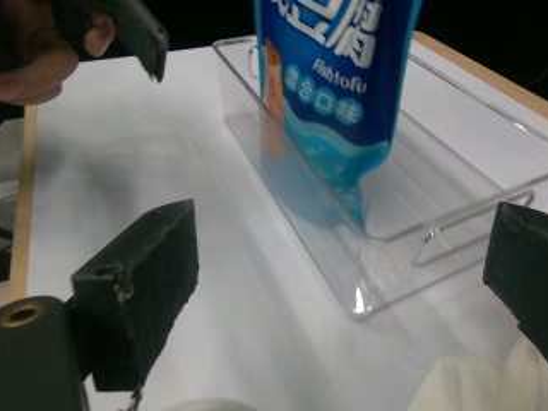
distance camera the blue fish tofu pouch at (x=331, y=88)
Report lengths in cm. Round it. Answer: 20 centimetres, roughly.
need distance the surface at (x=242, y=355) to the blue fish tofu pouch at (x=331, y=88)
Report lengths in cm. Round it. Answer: About 16 centimetres.
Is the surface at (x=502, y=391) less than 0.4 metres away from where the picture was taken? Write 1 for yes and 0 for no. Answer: 1
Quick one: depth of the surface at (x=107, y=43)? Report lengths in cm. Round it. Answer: 22 centimetres.
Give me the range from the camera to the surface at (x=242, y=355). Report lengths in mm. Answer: 212 millimetres from the camera.
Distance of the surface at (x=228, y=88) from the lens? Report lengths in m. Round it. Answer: 0.33 metres.
